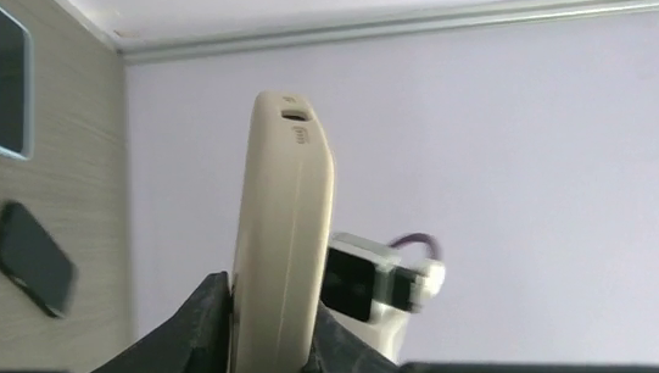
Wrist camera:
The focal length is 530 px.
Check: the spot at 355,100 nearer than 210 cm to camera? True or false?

true

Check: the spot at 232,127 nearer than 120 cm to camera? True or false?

true

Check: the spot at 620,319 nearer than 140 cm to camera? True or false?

true

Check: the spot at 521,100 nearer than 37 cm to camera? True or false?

false

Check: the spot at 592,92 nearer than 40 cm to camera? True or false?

false

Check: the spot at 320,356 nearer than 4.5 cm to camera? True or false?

false

